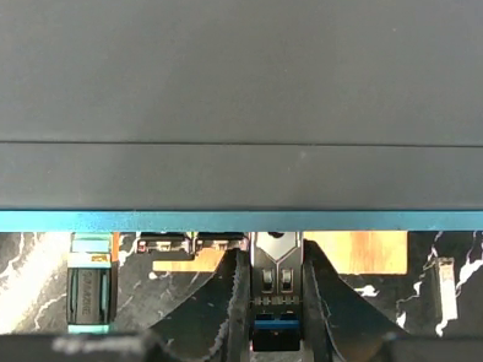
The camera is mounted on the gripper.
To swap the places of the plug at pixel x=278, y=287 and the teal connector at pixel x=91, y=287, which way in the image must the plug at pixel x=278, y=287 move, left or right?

left

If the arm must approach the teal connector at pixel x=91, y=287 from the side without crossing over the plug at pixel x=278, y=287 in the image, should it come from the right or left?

left

